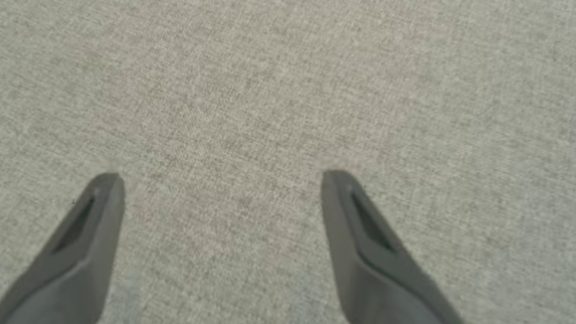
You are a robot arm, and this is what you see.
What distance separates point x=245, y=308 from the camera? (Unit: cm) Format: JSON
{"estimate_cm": 13.7}

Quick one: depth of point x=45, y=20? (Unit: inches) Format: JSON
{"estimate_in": 7.2}

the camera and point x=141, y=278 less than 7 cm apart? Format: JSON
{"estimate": false}

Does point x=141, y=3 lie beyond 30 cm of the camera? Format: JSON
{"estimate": false}

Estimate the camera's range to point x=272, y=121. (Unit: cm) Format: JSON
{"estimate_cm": 16.7}

